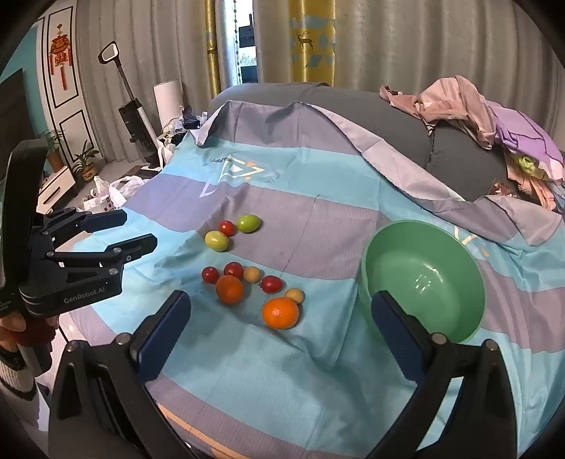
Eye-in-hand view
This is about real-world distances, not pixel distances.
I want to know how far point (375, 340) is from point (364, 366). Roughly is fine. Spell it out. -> forty millimetres
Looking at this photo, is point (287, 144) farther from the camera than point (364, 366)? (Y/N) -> Y
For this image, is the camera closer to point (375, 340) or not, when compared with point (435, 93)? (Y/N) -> Y
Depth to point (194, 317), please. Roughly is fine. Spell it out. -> two hundred sixty-eight millimetres
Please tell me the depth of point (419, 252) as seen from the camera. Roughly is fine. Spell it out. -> three hundred eleven millimetres
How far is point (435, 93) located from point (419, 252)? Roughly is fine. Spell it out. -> four hundred eighty millimetres
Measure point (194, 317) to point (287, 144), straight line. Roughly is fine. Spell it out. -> five hundred forty millimetres
